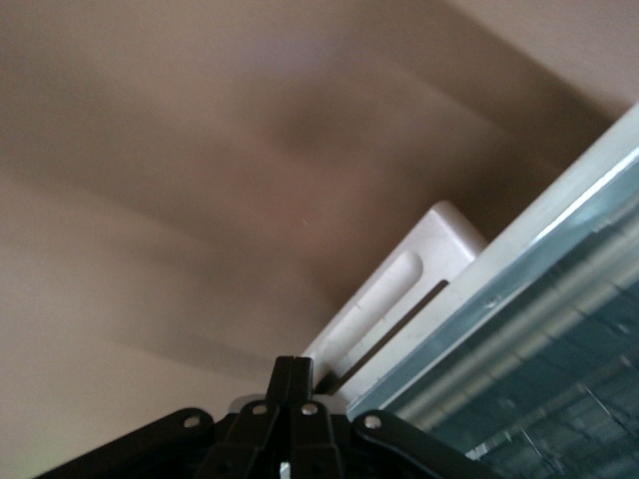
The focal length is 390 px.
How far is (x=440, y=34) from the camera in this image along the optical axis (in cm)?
18.3

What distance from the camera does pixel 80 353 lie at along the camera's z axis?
303 millimetres

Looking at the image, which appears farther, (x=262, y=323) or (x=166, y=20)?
(x=262, y=323)

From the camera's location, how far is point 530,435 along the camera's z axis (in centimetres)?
22.6

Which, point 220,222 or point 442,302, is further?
point 220,222

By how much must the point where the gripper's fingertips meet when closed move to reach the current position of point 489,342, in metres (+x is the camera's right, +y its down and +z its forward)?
(0.095, -0.001, 0.041)

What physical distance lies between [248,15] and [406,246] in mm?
130

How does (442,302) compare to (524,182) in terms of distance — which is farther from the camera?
(524,182)

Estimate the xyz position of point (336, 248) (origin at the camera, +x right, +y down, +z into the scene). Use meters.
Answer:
(0.008, 0.006, 0.251)

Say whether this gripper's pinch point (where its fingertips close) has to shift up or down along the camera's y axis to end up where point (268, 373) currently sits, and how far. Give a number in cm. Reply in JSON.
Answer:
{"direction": "down", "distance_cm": 5.8}

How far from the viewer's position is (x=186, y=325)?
28.7 centimetres

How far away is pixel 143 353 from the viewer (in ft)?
1.00

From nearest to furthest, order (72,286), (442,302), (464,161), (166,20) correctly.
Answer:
(442,302) < (166,20) < (464,161) < (72,286)

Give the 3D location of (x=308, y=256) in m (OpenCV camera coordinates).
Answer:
(-0.011, 0.011, 0.254)

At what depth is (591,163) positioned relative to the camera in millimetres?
107

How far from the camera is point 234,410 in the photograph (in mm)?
109

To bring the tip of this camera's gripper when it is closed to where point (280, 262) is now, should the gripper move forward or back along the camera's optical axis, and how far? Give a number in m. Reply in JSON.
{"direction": "forward", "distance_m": 0.102}

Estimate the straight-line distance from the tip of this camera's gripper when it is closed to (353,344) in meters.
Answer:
0.03

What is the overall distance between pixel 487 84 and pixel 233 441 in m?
0.20

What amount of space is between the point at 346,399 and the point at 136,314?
197mm

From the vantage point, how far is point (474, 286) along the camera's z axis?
12.4cm

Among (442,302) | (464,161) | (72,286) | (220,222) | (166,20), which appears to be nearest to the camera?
(442,302)

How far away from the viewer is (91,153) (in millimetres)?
213

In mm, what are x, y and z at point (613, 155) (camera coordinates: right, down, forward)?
(79, -23, 104)

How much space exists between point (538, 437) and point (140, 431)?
22.6cm

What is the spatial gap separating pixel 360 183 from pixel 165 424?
16.3cm

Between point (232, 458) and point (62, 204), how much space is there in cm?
21.6
